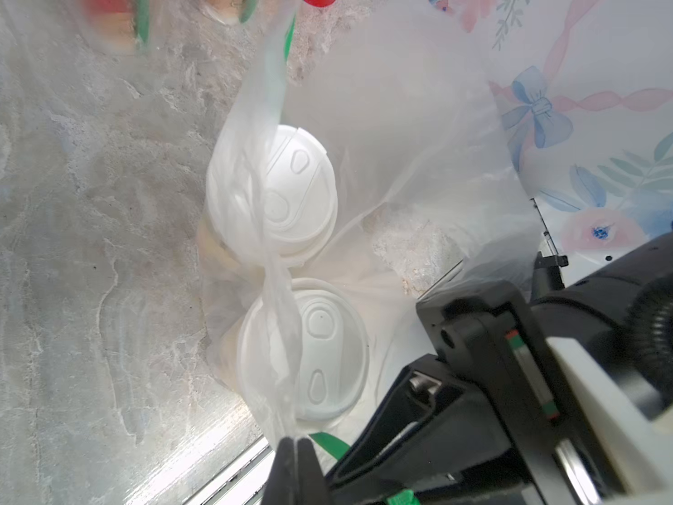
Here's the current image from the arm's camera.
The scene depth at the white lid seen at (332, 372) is 18cm.
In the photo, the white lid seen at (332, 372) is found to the right of the gripper.
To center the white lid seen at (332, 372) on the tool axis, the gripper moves 2cm to the right and 4cm down.
